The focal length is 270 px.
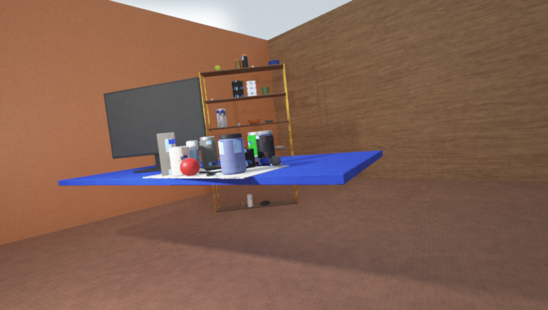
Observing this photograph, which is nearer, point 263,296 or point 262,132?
point 262,132

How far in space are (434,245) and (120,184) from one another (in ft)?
5.533

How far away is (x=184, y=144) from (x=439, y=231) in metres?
1.666

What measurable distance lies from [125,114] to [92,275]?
1003 mm

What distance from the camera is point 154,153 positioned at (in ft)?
4.795

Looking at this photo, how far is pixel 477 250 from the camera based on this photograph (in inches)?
57.07

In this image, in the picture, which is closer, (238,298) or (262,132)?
(262,132)

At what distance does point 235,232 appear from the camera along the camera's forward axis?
2.155m

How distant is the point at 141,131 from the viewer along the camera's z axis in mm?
1468

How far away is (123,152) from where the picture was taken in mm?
1509

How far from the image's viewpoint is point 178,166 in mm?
1008

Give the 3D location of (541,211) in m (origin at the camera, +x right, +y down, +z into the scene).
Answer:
(1.889, 0.399, 1.914)

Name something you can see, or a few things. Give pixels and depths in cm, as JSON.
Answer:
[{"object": "jar", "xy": [265, 147], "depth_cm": 107.9}, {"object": "monitor", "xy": [154, 117], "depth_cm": 144.1}, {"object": "box", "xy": [164, 152], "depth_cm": 107.8}]

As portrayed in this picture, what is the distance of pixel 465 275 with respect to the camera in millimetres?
1236

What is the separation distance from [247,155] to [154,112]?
707 mm

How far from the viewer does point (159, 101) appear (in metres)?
1.424

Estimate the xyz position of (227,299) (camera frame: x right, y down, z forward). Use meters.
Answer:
(-0.212, 0.662, 1.244)

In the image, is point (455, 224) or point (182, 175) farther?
point (455, 224)
